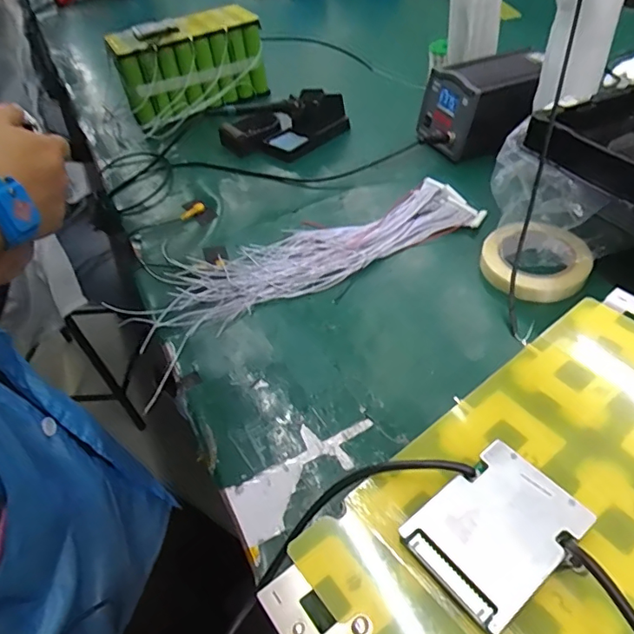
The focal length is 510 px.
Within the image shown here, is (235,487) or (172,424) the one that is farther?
(172,424)

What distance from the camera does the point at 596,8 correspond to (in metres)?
0.573

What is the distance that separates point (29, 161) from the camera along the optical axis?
390 mm

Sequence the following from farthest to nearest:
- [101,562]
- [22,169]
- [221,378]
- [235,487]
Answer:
[101,562], [221,378], [235,487], [22,169]

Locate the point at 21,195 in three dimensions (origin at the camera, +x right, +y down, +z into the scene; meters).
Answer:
(-0.206, -0.084, 0.354)

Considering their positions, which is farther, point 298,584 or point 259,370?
point 259,370

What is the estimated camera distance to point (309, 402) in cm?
49.7

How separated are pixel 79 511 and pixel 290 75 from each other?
3.946 feet

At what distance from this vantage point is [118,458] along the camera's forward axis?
61.7 cm

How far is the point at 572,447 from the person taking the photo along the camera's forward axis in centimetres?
29.3

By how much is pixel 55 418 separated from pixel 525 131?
1.989 ft

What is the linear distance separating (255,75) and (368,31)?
72.0cm

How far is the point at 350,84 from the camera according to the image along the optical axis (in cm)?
148.6

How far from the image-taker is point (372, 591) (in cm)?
25.0

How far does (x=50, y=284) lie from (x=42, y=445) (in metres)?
0.517

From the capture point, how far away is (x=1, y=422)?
48.4 centimetres

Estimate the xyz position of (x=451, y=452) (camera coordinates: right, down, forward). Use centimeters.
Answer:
(7.8, 7.9, 29.6)

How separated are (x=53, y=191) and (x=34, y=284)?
630mm

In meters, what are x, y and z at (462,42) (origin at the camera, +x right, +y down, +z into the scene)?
(0.224, -0.422, 0.782)

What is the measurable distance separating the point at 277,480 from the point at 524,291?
32.9 centimetres

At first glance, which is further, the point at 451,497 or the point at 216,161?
the point at 216,161

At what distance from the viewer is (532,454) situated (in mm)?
293

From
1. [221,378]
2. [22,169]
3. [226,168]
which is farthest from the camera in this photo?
[226,168]
